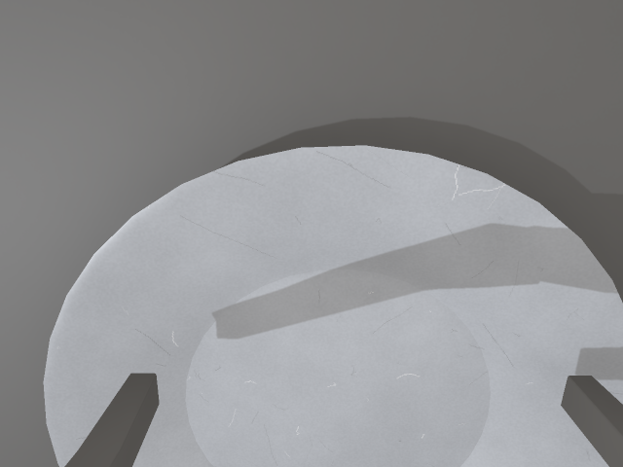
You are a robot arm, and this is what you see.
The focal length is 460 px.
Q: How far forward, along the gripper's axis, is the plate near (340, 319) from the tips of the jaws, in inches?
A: 0.9 inches
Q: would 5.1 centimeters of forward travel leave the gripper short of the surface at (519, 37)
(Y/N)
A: N
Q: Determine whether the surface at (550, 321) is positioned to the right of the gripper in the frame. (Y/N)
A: Y
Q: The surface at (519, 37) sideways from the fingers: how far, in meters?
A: 0.039 meters to the right
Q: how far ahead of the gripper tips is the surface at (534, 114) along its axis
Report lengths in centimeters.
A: 2.3 centimeters
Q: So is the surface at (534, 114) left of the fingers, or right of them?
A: Right
